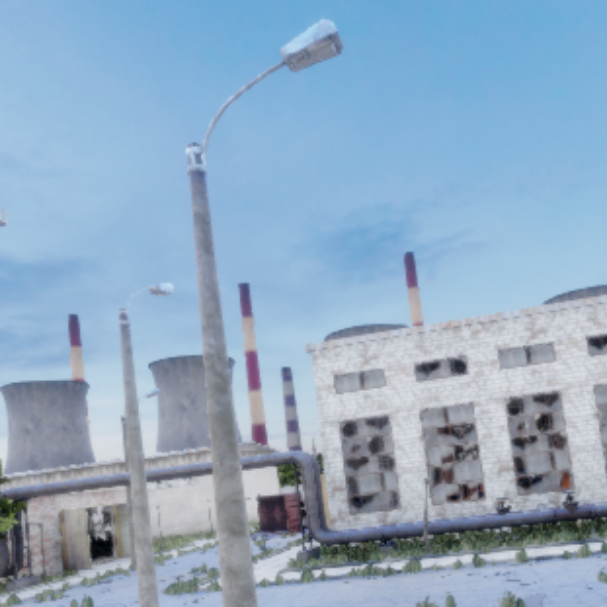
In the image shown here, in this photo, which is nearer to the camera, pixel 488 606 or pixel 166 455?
pixel 488 606

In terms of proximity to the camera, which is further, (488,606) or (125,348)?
(125,348)

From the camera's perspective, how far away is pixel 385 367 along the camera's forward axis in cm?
3353

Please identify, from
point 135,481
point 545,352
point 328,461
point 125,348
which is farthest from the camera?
point 545,352

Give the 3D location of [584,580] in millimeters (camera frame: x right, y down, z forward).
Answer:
(8019, 7881, 15810)

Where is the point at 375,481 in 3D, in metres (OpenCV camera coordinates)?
(5.34, 13.11, 43.87)

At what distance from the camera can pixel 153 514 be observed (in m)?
58.9

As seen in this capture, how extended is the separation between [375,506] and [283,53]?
38.3 metres

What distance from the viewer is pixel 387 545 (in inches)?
1060

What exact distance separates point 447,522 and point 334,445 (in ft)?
28.5

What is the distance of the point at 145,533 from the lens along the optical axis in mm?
16110

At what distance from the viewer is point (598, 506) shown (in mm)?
24462

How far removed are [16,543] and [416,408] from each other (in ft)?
74.7

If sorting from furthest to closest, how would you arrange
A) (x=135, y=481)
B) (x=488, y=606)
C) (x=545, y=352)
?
(x=545, y=352), (x=135, y=481), (x=488, y=606)

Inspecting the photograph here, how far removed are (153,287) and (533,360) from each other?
3412cm

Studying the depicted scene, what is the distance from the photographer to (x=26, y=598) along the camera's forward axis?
28637 millimetres

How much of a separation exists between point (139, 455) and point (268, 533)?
1387 inches

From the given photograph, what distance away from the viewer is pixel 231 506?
28.6 feet

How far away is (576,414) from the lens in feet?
97.3

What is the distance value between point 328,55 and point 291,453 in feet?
72.9

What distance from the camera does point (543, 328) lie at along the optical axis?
31.3 meters

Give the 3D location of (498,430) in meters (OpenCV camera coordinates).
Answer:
(10.17, 6.62, 30.72)
